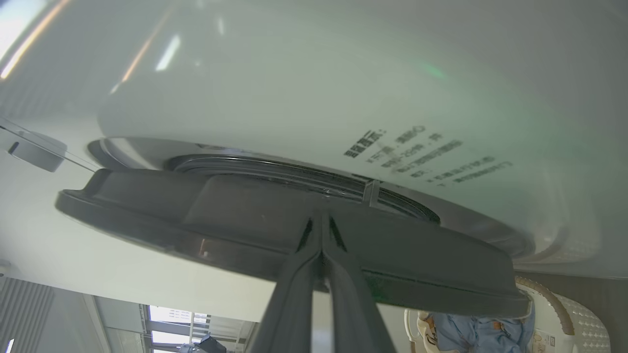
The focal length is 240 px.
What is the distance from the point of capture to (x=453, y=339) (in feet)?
1.36

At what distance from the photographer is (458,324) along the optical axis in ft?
1.38
